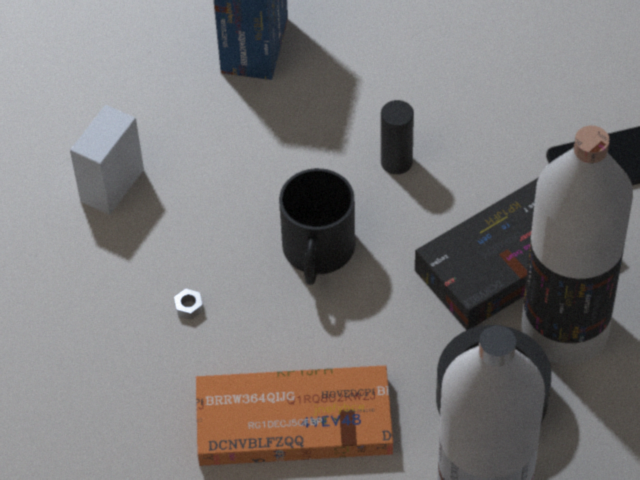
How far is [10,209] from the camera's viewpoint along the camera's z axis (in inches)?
84.51

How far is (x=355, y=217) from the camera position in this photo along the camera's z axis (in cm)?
213.0

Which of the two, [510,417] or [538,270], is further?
[538,270]

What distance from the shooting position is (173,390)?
201.6 cm

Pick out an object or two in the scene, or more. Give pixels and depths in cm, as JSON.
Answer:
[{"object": "box", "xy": [293, 415], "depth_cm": 196.9}, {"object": "cylinder", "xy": [397, 137], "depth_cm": 210.7}]

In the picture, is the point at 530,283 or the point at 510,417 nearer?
the point at 510,417

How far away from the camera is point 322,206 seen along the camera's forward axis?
6.944 ft

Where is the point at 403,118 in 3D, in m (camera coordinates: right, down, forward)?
(0.086, -0.125, 2.096)

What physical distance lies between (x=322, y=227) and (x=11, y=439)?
370 millimetres

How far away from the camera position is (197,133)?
2.20m

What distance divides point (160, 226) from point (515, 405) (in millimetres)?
559

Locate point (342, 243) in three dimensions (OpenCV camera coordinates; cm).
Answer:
(2.3, 0.4, 206.1)

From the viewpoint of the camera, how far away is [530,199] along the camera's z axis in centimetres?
209.0

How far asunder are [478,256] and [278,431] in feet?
0.91

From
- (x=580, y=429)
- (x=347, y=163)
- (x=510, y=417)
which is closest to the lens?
(x=510, y=417)

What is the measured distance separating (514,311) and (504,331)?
0.38 meters

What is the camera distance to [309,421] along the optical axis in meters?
1.97

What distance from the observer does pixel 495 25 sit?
2276 mm
